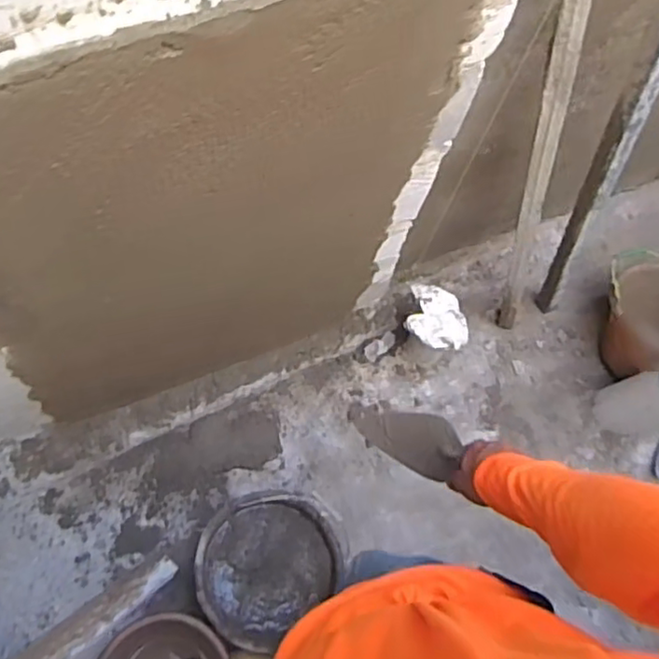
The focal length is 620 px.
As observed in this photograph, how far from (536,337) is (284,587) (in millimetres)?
880

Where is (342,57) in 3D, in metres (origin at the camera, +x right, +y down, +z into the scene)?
(0.009, -0.308, 0.688)

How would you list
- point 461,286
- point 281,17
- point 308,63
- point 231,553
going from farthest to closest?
point 461,286, point 231,553, point 308,63, point 281,17

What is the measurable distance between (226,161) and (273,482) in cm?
90.7

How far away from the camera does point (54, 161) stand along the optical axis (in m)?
0.624

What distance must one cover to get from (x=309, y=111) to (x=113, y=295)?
494 mm

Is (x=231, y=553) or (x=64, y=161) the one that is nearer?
(x=64, y=161)

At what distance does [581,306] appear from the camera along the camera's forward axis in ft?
5.572

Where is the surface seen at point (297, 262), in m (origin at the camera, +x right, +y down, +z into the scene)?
(-0.075, -0.137, 1.238)

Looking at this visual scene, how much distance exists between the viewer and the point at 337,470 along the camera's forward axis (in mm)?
1528

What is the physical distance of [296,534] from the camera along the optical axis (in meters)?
1.286

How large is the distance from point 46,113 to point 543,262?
1.461 meters

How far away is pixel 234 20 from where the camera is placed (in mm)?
571

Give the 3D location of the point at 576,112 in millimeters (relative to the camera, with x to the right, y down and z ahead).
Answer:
(461, -427, 1270)

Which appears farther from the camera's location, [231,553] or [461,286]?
[461,286]

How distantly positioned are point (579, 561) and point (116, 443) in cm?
110.3

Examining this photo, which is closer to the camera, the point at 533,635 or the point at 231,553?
the point at 533,635

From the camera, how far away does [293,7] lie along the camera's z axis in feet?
1.929

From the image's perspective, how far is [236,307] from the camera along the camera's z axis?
1317 millimetres

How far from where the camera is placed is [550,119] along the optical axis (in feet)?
3.308

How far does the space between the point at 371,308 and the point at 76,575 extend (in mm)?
910

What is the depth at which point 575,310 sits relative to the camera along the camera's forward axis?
169.8cm

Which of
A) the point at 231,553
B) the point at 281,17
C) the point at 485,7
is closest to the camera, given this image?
the point at 281,17
